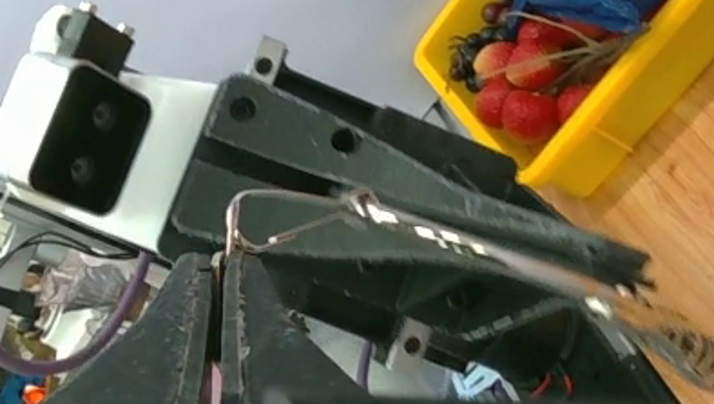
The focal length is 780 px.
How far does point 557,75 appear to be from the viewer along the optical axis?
570 mm

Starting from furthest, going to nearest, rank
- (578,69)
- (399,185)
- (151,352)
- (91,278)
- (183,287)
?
1. (91,278)
2. (578,69)
3. (399,185)
4. (183,287)
5. (151,352)

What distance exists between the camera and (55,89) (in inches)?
8.32

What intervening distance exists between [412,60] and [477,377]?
12.61 inches

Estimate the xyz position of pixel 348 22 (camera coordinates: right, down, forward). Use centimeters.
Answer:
(-1.0, -16.9, 73.8)

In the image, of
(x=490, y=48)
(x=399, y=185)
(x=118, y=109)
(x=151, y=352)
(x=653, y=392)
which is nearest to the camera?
(x=151, y=352)

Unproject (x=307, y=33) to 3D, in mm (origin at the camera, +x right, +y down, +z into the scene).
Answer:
(-49, -159, 733)

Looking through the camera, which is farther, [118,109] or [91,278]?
[91,278]

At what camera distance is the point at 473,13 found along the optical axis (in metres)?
0.729

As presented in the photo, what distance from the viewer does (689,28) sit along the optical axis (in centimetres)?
52.4

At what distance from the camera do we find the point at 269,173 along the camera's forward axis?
22.8cm

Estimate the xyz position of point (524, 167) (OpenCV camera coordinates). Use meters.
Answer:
(0.115, -0.025, 0.582)

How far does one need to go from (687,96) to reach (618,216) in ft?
0.295

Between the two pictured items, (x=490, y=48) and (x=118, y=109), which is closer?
(x=118, y=109)

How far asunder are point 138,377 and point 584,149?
50.5 cm

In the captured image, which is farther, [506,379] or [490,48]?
[490,48]

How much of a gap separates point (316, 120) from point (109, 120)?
0.209 ft

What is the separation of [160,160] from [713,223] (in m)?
0.378

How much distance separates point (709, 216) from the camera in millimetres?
508

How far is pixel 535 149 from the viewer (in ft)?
1.972

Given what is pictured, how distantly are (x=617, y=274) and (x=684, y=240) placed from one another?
0.358 m

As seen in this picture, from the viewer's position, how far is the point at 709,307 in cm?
48.4

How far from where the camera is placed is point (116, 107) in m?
0.231
